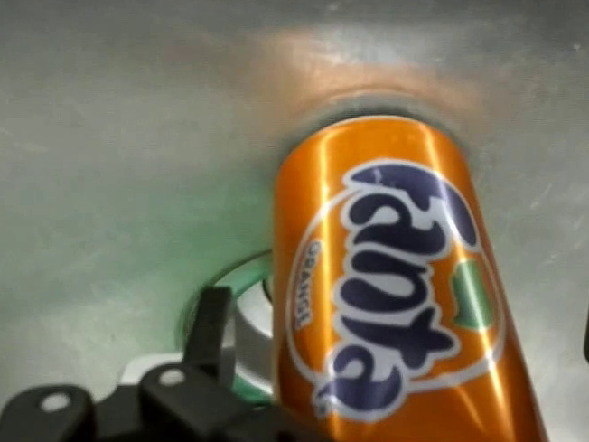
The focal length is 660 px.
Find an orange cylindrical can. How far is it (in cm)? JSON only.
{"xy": [402, 371], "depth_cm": 12.9}
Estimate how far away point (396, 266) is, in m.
0.142
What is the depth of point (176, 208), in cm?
20.3
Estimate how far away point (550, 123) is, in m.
0.183
